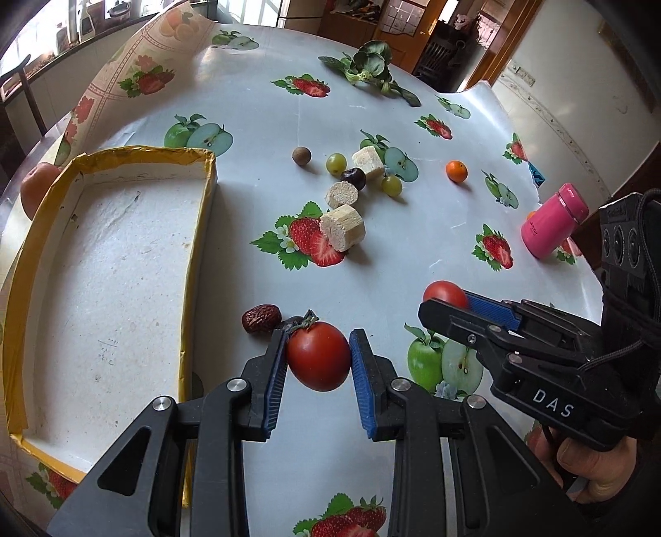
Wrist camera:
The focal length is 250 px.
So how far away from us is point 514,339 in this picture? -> 8.8 centimeters.
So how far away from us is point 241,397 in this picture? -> 7.5 centimeters.
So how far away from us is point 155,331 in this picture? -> 16.3 centimeters.
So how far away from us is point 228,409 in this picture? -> 6.7 centimeters.
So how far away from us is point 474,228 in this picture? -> 29.8 centimeters.
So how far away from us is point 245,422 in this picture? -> 6.8 centimeters.
